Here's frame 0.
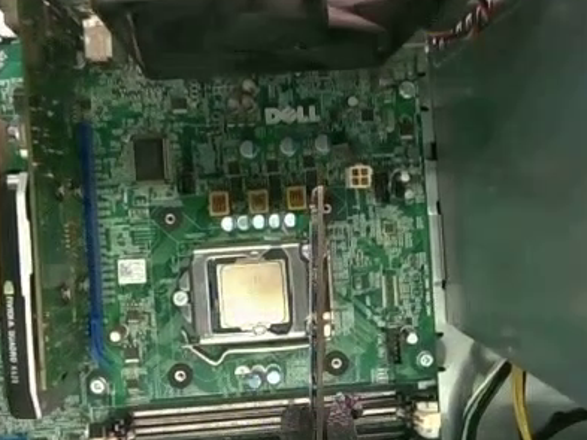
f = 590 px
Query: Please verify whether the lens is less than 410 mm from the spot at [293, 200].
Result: yes
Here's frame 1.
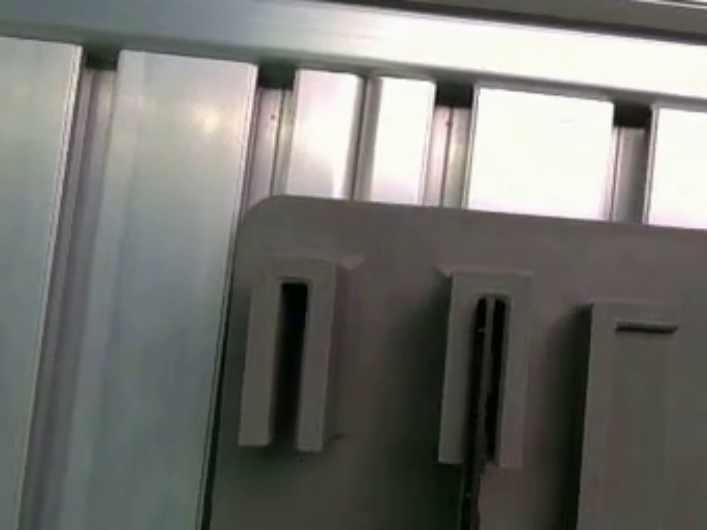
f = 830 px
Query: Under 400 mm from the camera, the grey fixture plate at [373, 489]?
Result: yes
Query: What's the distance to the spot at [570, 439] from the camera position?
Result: roughly 167 mm
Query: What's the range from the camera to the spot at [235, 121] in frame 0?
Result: roughly 284 mm
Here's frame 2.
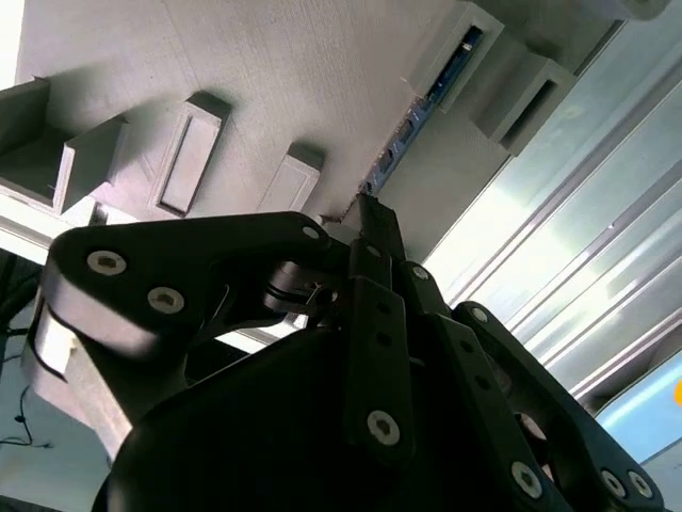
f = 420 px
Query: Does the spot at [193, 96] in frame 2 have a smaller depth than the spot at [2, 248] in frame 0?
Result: yes
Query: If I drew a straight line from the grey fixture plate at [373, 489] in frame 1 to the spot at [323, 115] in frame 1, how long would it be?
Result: roughly 81 mm
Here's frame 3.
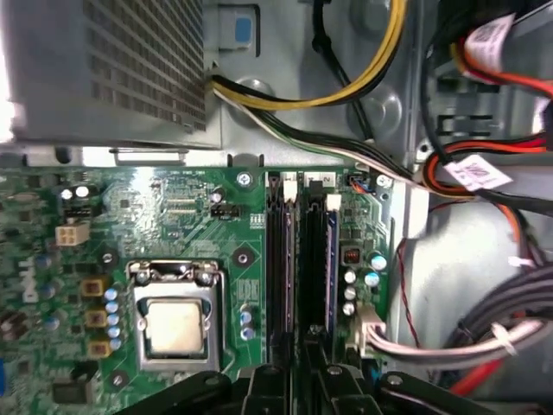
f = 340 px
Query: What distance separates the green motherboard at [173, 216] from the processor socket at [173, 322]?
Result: roughly 59 mm
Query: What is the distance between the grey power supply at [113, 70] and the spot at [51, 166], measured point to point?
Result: roughly 152 mm
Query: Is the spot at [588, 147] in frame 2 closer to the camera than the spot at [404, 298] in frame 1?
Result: no
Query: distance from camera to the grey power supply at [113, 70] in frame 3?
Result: roughly 64 mm
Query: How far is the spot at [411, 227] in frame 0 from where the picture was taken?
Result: roughly 291 mm
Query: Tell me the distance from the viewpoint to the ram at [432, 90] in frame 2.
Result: roughly 160 mm
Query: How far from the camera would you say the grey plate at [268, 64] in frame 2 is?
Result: roughly 176 mm
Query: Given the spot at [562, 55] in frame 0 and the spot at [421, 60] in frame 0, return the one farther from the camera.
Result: the spot at [421, 60] in frame 0
